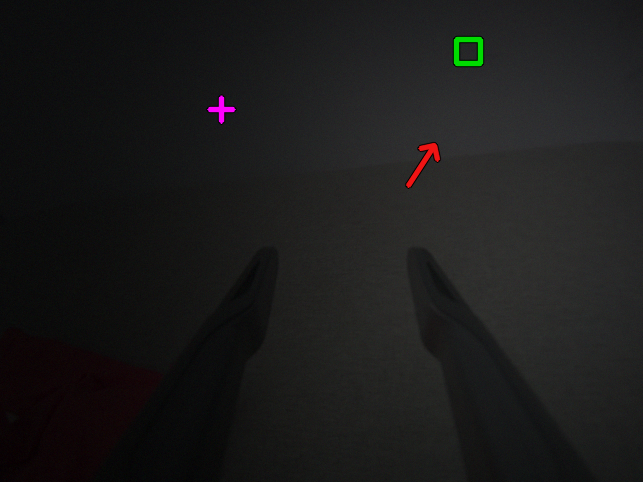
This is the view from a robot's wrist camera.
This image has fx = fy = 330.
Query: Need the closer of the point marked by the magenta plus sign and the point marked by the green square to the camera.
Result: the point marked by the green square
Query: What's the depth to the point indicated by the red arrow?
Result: about 540 mm
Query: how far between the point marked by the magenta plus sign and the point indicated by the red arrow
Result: about 375 mm
